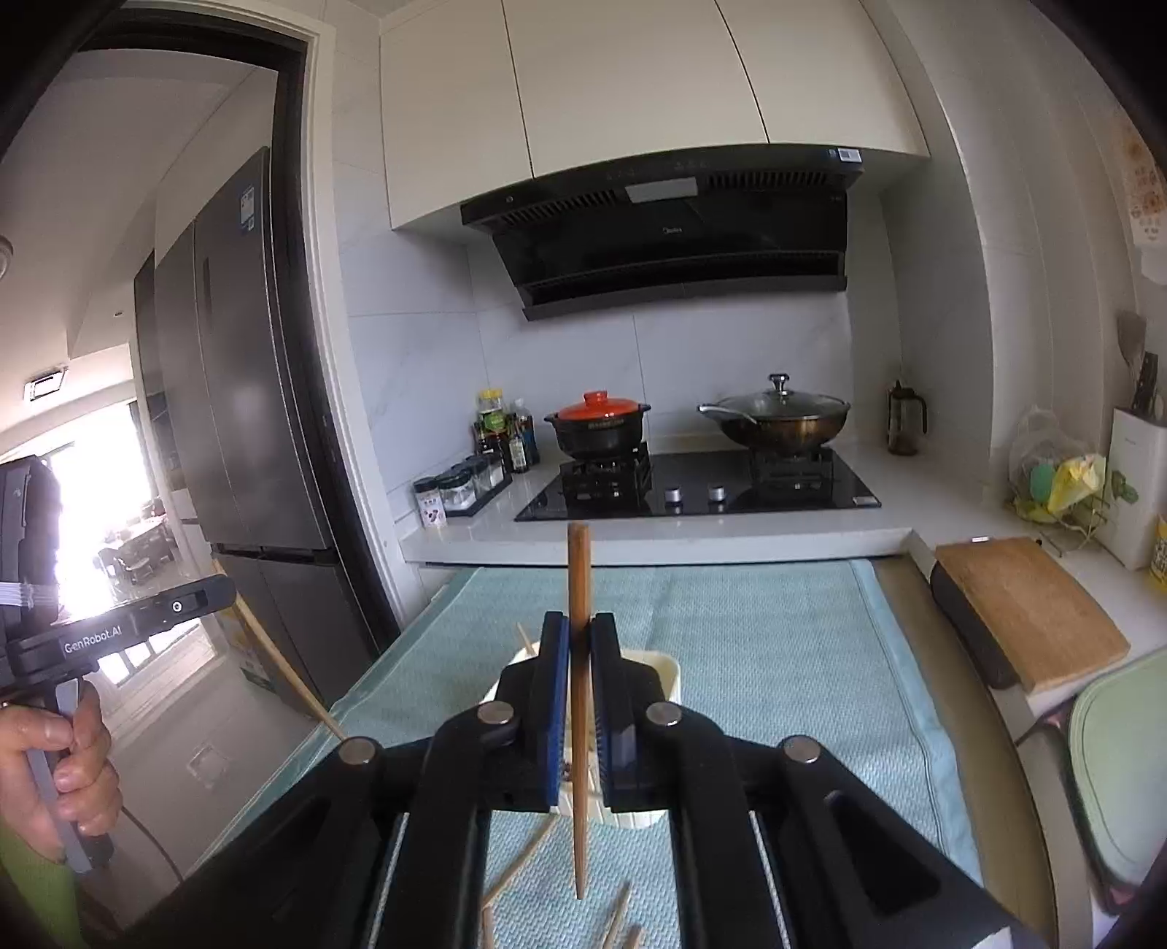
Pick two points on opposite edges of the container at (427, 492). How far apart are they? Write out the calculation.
True size ≈ 11.4 cm
Opposite edges: (423, 478), (436, 527)
Apparent size = √((436 - 423)² + (527 - 478)²) = 51 px
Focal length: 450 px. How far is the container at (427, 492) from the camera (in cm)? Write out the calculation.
Distance from the camera = focal length · true size / apparent size = 450 · 11.4 / 51 = 100.6 cm
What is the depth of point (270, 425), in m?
0.875
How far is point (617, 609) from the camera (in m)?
0.686
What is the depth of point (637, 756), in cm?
6.8
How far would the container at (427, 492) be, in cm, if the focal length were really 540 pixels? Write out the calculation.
Distance from the camera = focal length · true size / apparent size = 540 · 11.4 / 51 = 120.7 cm
